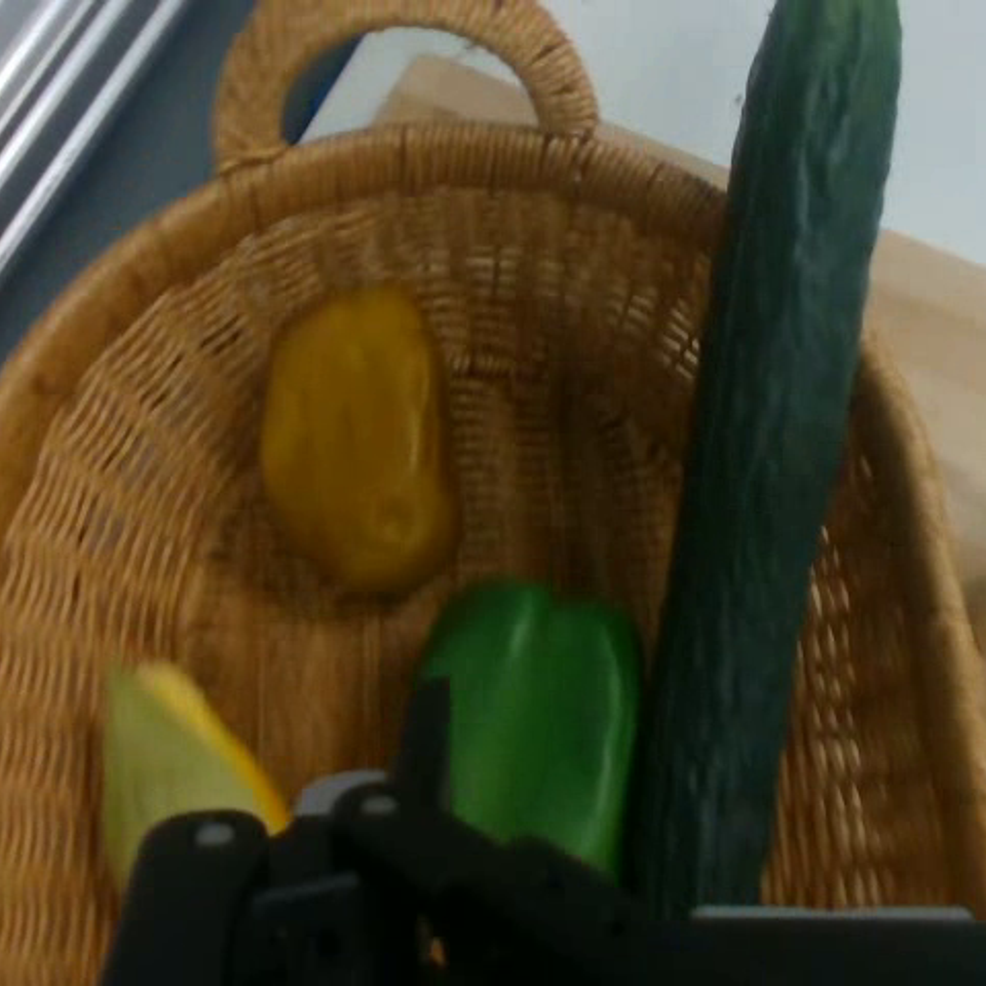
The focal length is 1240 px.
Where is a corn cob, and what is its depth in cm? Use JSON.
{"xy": [177, 773], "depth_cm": 32.3}
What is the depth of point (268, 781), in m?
0.338
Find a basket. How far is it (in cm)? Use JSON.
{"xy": [475, 153], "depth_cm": 36.0}
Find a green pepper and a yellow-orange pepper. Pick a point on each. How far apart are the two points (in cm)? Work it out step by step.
Green pepper: at (524, 722), depth: about 31.1 cm
Yellow-orange pepper: at (352, 442), depth: about 34.9 cm
Gap in the image plane: about 8.6 cm
Depth gap = 34.9 - 31.1 = 3.8 cm
Straight-line distance = sqrt(gap in the image plane^2 + depth gap^2) = sqrt(8.6^2 + 3.8^2) = 9.4 cm
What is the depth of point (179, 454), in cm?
39.5
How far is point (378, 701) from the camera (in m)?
0.372
